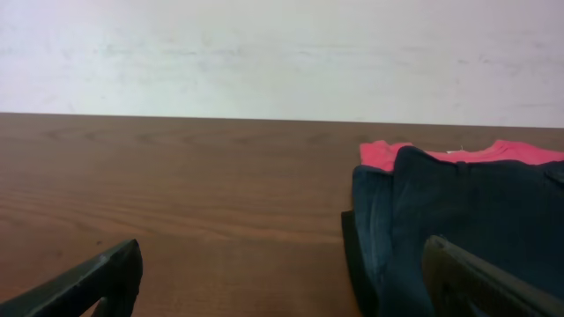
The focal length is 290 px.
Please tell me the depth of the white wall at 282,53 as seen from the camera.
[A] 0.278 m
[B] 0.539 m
[B]
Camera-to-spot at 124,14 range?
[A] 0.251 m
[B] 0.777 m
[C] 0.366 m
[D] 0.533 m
[D]
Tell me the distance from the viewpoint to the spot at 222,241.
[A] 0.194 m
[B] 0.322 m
[B]
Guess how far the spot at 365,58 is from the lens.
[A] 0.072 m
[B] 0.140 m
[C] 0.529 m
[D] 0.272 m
[C]
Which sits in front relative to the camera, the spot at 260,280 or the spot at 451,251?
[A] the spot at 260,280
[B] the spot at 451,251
[B]
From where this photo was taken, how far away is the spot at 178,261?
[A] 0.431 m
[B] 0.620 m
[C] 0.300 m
[C]
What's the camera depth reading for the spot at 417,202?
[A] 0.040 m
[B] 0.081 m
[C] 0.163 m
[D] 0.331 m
[D]
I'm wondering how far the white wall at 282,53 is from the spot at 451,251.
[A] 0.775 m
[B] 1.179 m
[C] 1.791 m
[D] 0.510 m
[D]
